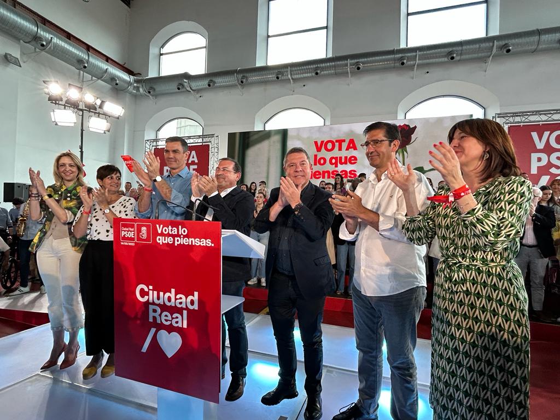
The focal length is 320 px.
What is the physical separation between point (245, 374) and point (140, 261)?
4.09ft

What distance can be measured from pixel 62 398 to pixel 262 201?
3.82m

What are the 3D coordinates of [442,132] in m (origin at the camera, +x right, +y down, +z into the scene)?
(2.75, -1.31, 5.43)

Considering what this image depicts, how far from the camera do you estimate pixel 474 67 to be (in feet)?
21.2

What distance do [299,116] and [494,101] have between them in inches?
164

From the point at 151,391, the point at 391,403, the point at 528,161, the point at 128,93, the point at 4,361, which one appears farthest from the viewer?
the point at 128,93

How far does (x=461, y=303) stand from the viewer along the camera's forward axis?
1.15m

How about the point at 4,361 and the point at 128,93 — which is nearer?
the point at 4,361

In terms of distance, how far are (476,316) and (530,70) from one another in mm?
7148

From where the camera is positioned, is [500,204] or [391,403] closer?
[500,204]

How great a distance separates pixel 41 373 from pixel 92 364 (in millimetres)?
372

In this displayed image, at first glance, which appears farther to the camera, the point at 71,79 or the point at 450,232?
the point at 71,79

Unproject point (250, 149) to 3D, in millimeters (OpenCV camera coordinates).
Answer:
(-629, -1300, 6902)

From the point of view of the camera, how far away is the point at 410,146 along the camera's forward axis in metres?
5.68

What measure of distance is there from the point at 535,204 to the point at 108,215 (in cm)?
444

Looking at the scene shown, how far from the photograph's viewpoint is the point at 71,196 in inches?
93.4

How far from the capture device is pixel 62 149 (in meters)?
7.55

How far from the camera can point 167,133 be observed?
957cm

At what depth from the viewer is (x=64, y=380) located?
2156mm

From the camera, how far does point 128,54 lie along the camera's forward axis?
9531mm

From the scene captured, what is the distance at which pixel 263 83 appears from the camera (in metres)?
7.96

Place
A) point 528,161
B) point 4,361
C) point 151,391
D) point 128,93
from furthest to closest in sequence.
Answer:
1. point 128,93
2. point 528,161
3. point 4,361
4. point 151,391

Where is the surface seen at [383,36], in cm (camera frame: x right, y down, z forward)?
(229, -383, 710)
